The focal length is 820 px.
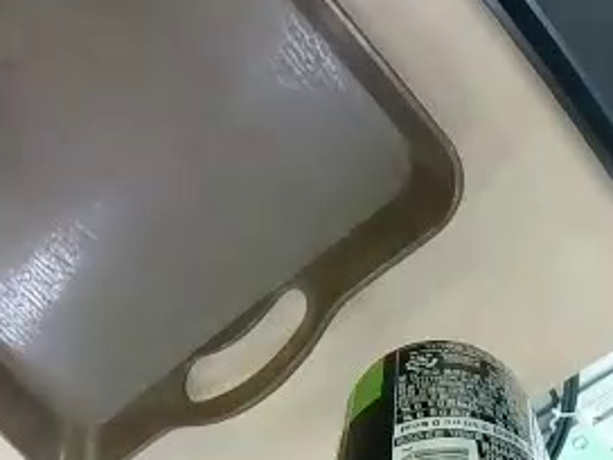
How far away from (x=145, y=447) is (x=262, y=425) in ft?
0.212

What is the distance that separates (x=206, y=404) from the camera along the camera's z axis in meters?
0.398

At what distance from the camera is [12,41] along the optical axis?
373 mm

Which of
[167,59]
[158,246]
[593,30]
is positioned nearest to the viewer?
[593,30]

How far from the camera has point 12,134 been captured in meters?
0.389

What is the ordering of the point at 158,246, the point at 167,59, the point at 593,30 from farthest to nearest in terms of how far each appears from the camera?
the point at 158,246, the point at 167,59, the point at 593,30

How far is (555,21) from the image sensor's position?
336mm

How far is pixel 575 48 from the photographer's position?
0.338 metres

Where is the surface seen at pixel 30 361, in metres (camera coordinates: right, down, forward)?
(-0.154, 0.069, 0.434)

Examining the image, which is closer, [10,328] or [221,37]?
[221,37]

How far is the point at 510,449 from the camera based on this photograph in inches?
5.70

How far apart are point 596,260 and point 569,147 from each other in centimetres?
5.7

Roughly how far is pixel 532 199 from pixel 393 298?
8.2cm

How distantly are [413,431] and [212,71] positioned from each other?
0.248 meters

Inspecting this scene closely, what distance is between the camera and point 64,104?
0.380 metres

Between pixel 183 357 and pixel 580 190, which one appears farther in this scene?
pixel 183 357

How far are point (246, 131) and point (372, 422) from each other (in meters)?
0.230

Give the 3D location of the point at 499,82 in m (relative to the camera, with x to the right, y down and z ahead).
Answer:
(0.083, -0.066, 0.350)

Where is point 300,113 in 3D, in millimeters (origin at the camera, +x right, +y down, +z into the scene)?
(-3, -52, 366)

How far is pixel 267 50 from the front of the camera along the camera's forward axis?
358 mm

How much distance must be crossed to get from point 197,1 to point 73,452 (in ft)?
0.828

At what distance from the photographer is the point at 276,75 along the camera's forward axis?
361mm

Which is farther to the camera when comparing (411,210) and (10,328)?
(10,328)
